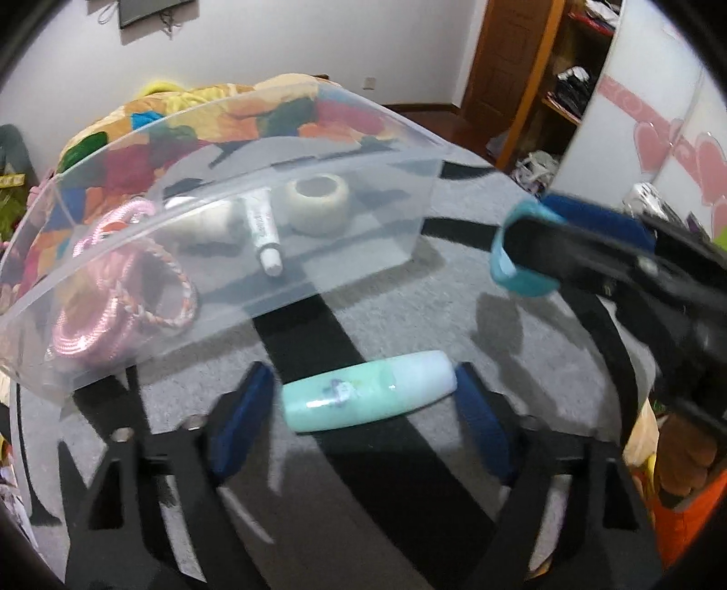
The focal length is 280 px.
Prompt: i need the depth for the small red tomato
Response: The camera can't see the small red tomato from here.

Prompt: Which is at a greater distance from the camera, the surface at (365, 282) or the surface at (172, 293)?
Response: The surface at (365, 282), by depth.

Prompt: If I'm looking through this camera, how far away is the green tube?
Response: Roughly 101 millimetres.

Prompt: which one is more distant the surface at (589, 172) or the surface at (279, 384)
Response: The surface at (589, 172) is more distant.

